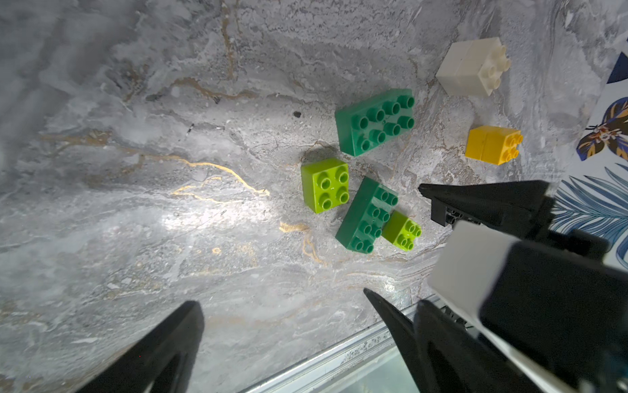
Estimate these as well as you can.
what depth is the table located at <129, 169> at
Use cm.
12
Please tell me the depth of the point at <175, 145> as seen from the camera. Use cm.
13
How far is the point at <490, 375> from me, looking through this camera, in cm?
6
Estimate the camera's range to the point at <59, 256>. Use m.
0.12
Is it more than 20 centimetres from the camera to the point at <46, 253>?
No.
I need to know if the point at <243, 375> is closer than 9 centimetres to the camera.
No.
